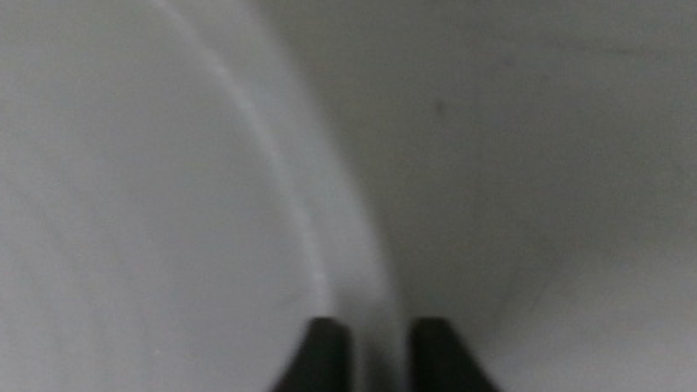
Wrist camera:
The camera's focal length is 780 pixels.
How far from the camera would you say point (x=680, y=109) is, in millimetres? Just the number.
130
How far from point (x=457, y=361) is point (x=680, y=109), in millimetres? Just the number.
62
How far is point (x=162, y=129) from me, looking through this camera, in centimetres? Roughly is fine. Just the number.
13
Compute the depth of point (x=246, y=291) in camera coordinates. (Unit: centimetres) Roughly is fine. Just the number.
14
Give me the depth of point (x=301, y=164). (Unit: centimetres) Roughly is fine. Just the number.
13
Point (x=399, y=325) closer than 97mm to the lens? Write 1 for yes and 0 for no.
0
